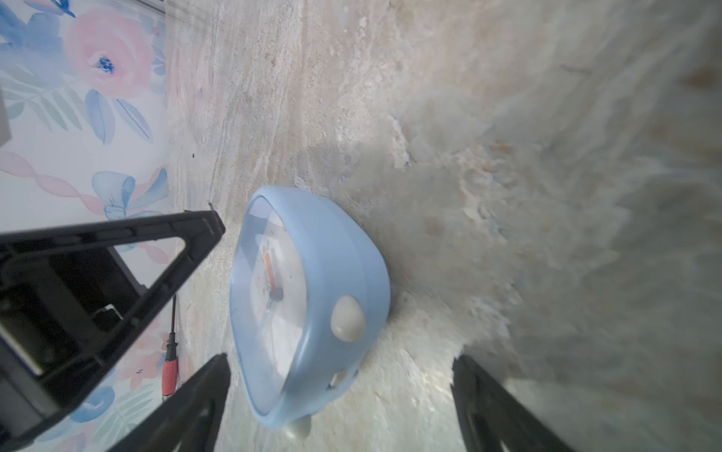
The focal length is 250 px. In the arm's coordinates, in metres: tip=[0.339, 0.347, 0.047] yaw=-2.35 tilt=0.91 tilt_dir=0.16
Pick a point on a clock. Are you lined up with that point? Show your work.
Clock: pixel (313, 292)
Spot straight below the gripper: (346, 370)
Gap right in the image ≈ -0.002 m
Gap up in the image ≈ 0.029 m
Image right, in the arm's axes = (cos(yaw), sin(yaw)) = (cos(-2.35), sin(-2.35)) = (-0.703, -0.711)
Image up, in the arm's axes = (-sin(yaw), cos(yaw)) = (0.711, -0.703)
Move = gap right · image right + gap up · image up = -0.002 · (-0.703, -0.711) + 0.029 · (0.711, -0.703) = (0.022, -0.019) m
Goal = tip + move = (0.339, 0.347) + (0.022, -0.019) = (0.361, 0.328) m
Length of the move = √(0.022² + (-0.019)²) = 0.029 m
Lined up (within 0.02 m)? 0.029 ≥ 0.02, so no
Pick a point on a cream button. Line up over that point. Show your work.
Cream button: pixel (348, 317)
Spot straight below the gripper: (346, 370)
Gap right in the image ≈ 0.007 m
Gap up in the image ≈ 0.021 m
Image right, in the arm's axes = (cos(yaw), sin(yaw)) = (cos(-2.35), sin(-2.35)) = (-0.703, -0.711)
Image up, in the arm's axes = (-sin(yaw), cos(yaw)) = (0.711, -0.703)
Move = gap right · image right + gap up · image up = 0.007 · (-0.703, -0.711) + 0.021 · (0.711, -0.703) = (0.010, -0.020) m
Goal = tip + move = (0.339, 0.347) + (0.010, -0.020) = (0.349, 0.327) m
Length of the move = √(0.010² + (-0.020)²) = 0.022 m
Already lined up (within 0.02 m)? 0.022 ≥ 0.02, so no
